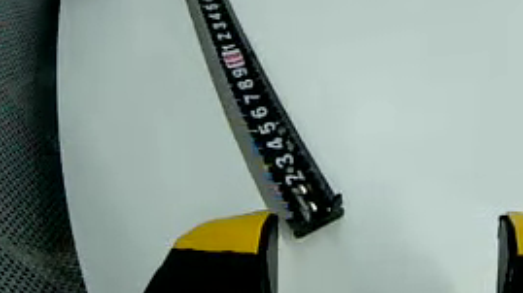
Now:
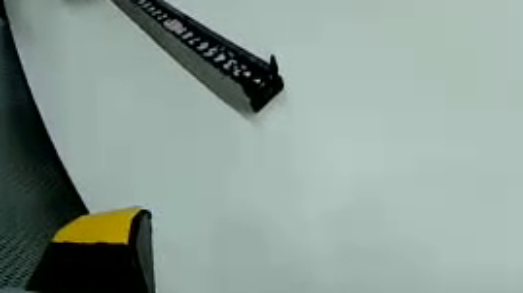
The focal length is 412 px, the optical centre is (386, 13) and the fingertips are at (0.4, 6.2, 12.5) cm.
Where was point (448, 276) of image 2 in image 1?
out of view
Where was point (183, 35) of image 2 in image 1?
[233, 70]
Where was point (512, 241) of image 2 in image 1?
out of view
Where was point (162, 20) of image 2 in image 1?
[217, 30]
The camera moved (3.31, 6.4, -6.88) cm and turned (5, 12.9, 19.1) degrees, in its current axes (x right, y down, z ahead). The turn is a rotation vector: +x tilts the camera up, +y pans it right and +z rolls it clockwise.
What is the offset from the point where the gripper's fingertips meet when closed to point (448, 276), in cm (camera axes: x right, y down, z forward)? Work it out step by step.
Same point in image 1: out of view, so can't triangulate
Estimated depth ≈ 14.1 cm
Right of the camera ≈ 2.5 cm
Down from the camera ≈ 10.7 cm
From the fingertips = (right, down, depth) − fingertips = (2.5, 10.7, 14.1) − (0.4, 6.2, 12.5) = (2.1, 4.5, 1.6) cm
If I closed now, would that point be between the fingertips? no
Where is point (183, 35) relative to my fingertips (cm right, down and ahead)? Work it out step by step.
Same point in image 1: (233, 70)
Lens distortion: large, but it has little effect on this depth
Corrected for the turn = (233, 70) rotated by (-5, -12.9, -19.1) degrees = (151, 186)
Disparity in y = 186 − 35 = 151 px
Pixels from centre = 186 − 13 = 173 px
Depth = (focal length × move down − pixels from centre × move ahead) / disparity = (412 × 6.4 − 173 × (-6.88)) / 151 = (2636.8 − (-1190.24)) / 151 = 3827.04 / 151 = 25.3 cm
Right of the camera ≈ -13.6 cm
Down from the camera ≈ 1.5 cm
From the fingertips = (right, down, depth) − fingertips = (-13.6, 1.5, 25.3) − (0.4, 6.2, 12.5) = (-14.0, -4.7, 12.8) cm
If I closed now, would that point be between the fingertips? no
